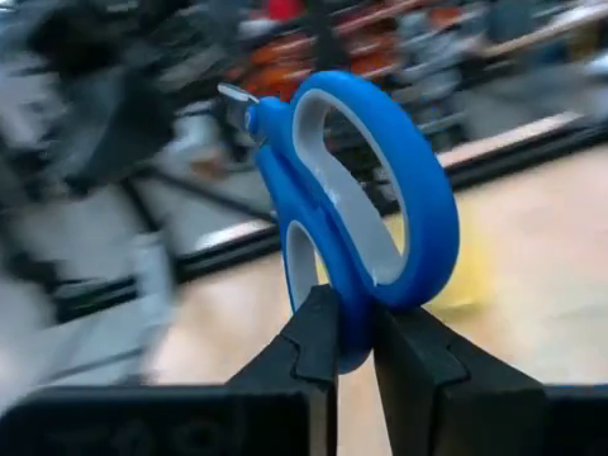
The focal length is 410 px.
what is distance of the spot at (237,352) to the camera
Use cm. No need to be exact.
about 49 centimeters

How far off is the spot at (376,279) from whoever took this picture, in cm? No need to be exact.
about 9 centimeters

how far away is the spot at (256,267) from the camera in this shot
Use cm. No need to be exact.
about 67 centimeters

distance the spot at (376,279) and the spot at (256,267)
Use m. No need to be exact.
about 0.59 meters

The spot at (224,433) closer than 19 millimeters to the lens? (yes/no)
no

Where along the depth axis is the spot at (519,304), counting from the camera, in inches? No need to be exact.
about 15 inches

